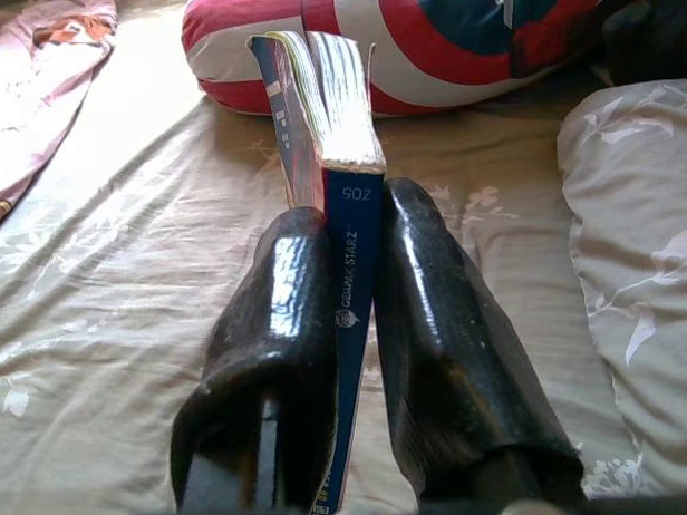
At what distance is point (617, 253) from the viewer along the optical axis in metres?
0.404

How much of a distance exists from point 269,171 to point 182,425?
633 mm

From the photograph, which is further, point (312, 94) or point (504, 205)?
point (504, 205)

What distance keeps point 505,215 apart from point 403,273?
0.518 meters

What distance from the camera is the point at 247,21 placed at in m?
0.627

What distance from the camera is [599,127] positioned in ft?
1.633

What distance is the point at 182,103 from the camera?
2.720 ft

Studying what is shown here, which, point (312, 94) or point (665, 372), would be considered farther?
point (665, 372)

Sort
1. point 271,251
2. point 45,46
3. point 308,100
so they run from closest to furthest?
point 271,251, point 308,100, point 45,46

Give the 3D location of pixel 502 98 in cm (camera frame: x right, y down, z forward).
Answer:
(23.8, -23.9, 66.3)

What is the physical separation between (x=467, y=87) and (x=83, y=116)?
71.7 centimetres

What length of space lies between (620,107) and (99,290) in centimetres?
65.3

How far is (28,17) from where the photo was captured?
1.048 metres

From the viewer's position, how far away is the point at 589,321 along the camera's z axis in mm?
418

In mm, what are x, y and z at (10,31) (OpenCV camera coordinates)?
(-778, -528, 1020)

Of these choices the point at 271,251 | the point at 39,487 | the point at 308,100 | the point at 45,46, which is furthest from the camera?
the point at 45,46

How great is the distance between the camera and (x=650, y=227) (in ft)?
1.275

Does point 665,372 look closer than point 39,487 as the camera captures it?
Yes

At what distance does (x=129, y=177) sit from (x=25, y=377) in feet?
1.109

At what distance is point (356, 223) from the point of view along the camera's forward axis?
80 millimetres

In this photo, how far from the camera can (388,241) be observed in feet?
0.255

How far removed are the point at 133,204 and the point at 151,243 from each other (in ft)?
0.323

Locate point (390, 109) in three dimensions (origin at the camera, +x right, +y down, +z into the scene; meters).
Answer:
(0.069, -0.218, 0.653)
